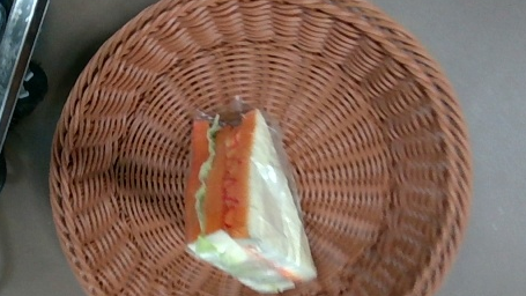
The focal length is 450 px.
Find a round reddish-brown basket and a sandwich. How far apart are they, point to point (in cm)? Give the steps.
Round reddish-brown basket: at (385, 102), depth ≈ 32.0 cm
Sandwich: at (239, 200), depth ≈ 25.2 cm
Gap across the image ≈ 12.8 cm
Depth gap = 32.0 - 25.2 = 6.8 cm
Straight-line distance = sqrt(gap across the image^2 + depth gap^2) = sqrt(12.8^2 + 6.8^2) = 14.5 cm
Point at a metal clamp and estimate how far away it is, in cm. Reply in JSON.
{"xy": [4, 90], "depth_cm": 28.2}
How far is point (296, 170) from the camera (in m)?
0.34
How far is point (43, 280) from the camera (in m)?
0.40
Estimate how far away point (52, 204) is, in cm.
32.4
